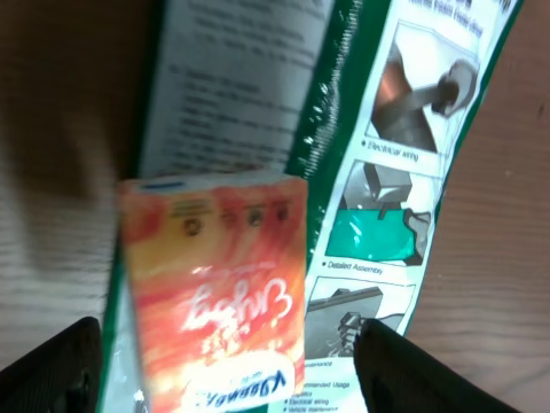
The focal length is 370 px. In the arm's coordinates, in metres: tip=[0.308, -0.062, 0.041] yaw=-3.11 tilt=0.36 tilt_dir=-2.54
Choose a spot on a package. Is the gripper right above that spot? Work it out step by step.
Package: pixel (392, 59)
Going straight down, the gripper lands at: (213, 322)
Offset right in the image ≈ 0.070 m
Offset up in the image ≈ 0.075 m
Image right, in the arm's axes = (cos(yaw), sin(yaw)) = (cos(-3.11), sin(-3.11)) = (-1.000, -0.032)
Image up, in the arm's axes = (-sin(yaw), cos(yaw)) = (0.032, -1.000)
Move = offset right × image right + offset up × image up = 0.070 × (-1.000, -0.032) + 0.075 × (0.032, -1.000) = (-0.068, -0.077) m
Target = tip + move = (0.308, -0.062) + (-0.068, -0.077) = (0.240, -0.139) m
Length of the move = √((-0.068)² + (-0.077)²) = 0.103 m
Lined up (within 0.02 m)? 0.103 ≥ 0.02, so no
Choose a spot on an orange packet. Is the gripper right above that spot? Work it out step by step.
Orange packet: pixel (214, 225)
Going straight down, the gripper lands at: (213, 322)
Offset right in the image ≈ 0.001 m
Offset up in the image ≈ 0.028 m
Image right, in the arm's axes = (cos(yaw), sin(yaw)) = (cos(-3.11), sin(-3.11)) = (-1.000, -0.032)
Image up, in the arm's axes = (-sin(yaw), cos(yaw)) = (0.032, -1.000)
Move = offset right × image right + offset up × image up = 0.001 × (-1.000, -0.032) + 0.028 × (0.032, -1.000) = (0.000, -0.028) m
Target = tip + move = (0.308, -0.062) + (0.000, -0.028) = (0.308, -0.090) m
Length of the move = √(0.000² + (-0.028)²) = 0.028 m
Lined up (within 0.02 m)? 0.028 ≥ 0.02, so no
